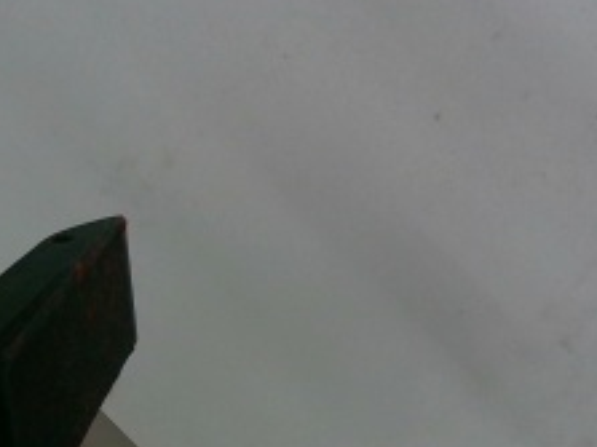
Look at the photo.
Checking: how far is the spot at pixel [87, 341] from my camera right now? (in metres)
It's roughly 0.082 metres from the lens.
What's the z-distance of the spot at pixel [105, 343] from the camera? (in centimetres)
It's about 8.8 centimetres away.
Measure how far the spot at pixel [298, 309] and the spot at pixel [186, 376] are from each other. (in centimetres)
Around 4.7 centimetres.
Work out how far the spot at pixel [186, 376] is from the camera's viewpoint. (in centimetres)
I'd say 21.1 centimetres.
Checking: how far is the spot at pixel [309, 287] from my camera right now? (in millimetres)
205 millimetres or so.
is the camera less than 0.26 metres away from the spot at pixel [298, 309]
yes
